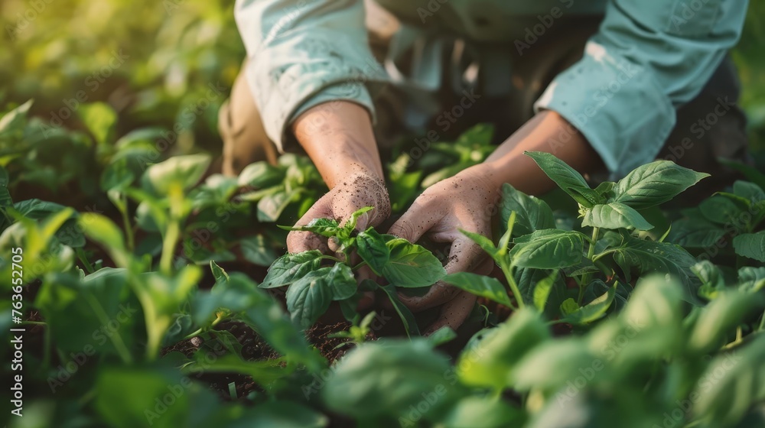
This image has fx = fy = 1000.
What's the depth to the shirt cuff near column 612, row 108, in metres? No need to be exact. Approximately 1.15 metres.
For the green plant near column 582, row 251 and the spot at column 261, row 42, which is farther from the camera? The spot at column 261, row 42 is the farther one.
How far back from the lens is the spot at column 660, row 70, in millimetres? Depth: 1181 millimetres.
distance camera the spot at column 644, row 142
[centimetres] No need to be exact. Estimated at 120 centimetres.
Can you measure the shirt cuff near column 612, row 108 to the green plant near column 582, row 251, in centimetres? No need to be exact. The distance is about 30 centimetres.
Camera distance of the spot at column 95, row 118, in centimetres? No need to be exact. It's roughly 140 centimetres from the lens.
